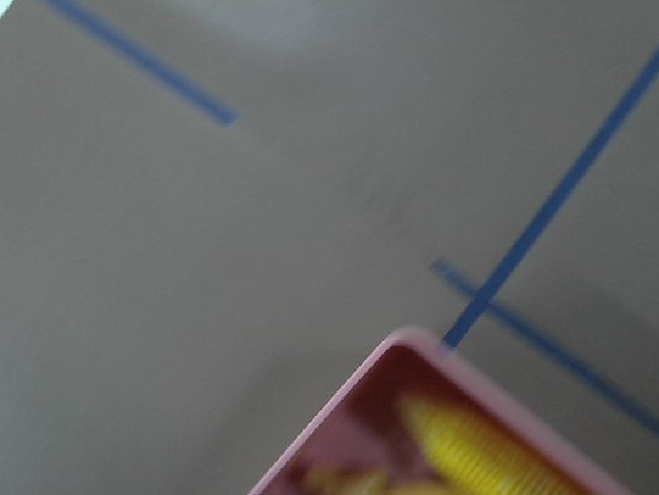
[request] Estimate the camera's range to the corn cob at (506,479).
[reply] Roughly 33.1cm from the viewpoint.
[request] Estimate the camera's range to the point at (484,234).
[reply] Roughly 36.1cm from the viewpoint.
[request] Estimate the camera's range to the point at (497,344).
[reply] Roughly 35.1cm from the viewpoint.
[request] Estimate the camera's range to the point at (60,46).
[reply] Roughly 41.1cm from the viewpoint.
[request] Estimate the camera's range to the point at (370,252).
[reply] Roughly 36.8cm from the viewpoint.
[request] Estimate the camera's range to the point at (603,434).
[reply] Roughly 33.7cm from the viewpoint.
